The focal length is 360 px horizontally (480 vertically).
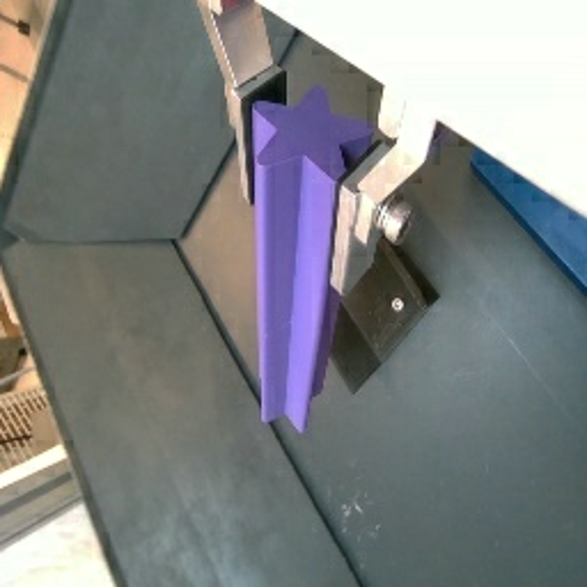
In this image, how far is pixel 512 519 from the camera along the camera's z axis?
32.4cm

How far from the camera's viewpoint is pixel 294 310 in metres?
0.161

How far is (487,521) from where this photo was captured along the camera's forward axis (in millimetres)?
335

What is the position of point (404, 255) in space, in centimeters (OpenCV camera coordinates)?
(11.4, -2.8, 34.7)

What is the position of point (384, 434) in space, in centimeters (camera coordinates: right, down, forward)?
(10.3, 11.3, 38.0)

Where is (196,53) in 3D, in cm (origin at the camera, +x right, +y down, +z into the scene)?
(-10.4, -20.6, 40.7)

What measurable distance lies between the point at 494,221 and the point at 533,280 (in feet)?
0.165

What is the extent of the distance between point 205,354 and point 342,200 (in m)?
0.384

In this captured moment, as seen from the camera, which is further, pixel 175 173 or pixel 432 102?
pixel 175 173

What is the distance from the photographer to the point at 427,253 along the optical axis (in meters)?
0.351

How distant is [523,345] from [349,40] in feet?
1.032

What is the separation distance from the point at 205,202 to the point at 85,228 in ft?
0.559

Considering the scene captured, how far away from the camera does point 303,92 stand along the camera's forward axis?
40.7 centimetres

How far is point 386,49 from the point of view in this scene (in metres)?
0.075

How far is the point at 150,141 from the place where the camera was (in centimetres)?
44.7

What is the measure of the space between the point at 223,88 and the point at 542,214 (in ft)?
1.116

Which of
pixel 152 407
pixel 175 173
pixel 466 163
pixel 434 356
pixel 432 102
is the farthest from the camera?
pixel 175 173

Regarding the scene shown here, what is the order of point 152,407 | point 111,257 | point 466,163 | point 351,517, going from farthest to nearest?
1. point 111,257
2. point 152,407
3. point 351,517
4. point 466,163

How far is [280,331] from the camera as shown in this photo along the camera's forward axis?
0.168 metres

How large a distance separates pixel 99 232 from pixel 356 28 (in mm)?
505

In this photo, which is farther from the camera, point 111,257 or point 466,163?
point 111,257

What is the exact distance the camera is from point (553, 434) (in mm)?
306

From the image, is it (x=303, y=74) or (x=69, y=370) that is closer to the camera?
(x=303, y=74)
